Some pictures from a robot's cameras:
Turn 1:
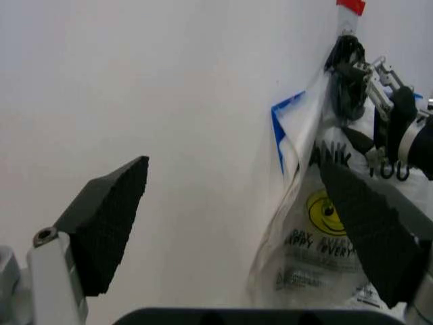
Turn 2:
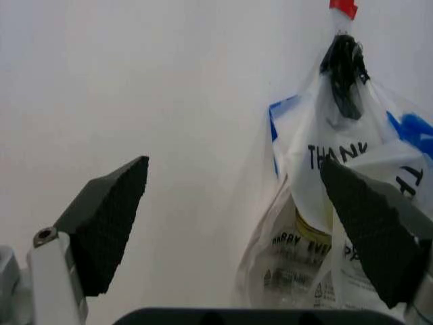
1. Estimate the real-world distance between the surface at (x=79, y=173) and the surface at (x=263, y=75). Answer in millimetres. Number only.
386
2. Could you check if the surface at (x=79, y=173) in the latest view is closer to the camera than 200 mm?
No
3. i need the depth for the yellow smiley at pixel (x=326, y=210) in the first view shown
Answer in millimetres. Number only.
437
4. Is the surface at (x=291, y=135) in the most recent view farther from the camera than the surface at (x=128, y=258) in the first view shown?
No
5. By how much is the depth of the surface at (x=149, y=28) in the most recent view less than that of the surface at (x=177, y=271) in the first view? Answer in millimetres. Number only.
65
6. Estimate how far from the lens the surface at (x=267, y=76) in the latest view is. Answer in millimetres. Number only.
435
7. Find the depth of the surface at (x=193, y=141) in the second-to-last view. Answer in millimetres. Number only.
437
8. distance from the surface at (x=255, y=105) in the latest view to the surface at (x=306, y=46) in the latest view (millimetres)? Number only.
133
